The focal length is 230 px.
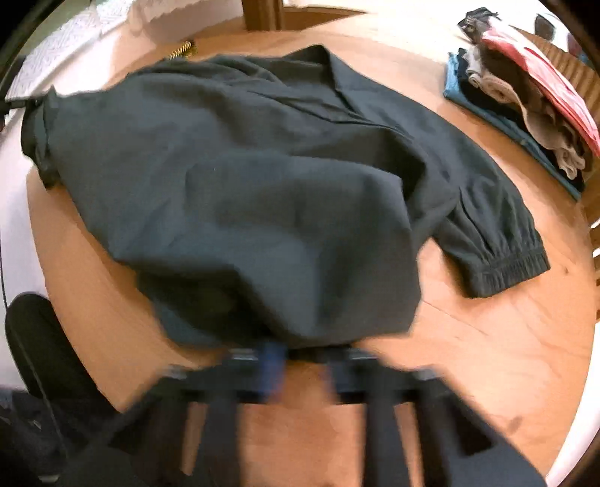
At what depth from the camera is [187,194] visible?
0.458 feet

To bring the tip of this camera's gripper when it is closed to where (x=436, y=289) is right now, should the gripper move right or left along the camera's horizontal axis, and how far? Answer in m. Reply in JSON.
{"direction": "right", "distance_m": 0.100}

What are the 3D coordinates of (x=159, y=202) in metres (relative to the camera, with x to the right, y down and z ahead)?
(-0.098, -0.032, 0.137)

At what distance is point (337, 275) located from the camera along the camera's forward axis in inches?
4.48

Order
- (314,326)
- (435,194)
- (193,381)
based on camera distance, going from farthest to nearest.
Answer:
(435,194), (314,326), (193,381)

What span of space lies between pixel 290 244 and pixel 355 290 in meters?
0.042

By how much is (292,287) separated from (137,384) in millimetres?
170

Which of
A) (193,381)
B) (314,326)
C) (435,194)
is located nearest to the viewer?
(193,381)

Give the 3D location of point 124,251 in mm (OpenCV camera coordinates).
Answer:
(-119, 2, 123)

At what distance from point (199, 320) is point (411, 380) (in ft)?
0.402

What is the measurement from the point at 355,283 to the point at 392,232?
3.1 cm

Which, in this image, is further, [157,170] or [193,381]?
[157,170]

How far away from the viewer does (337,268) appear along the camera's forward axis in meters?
0.115

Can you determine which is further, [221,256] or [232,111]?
[232,111]

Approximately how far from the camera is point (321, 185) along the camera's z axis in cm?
12.2

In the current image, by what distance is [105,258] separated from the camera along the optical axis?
0.182 m

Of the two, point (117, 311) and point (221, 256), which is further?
point (117, 311)

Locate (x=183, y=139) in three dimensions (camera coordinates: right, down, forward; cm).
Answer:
(-9.5, -8.9, 15.4)

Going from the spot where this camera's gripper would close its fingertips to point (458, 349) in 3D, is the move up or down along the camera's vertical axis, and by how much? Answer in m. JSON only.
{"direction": "down", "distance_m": 0.038}

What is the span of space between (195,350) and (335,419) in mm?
110

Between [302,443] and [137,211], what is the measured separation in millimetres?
199

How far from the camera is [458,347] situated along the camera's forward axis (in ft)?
0.424

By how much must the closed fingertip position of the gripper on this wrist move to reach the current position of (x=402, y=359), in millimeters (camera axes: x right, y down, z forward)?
(68, 39, 3)

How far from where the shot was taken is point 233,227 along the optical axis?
12.7 cm

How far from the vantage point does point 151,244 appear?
0.400 feet

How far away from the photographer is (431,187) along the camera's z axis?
0.140 metres

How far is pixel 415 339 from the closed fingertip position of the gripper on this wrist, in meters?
0.084
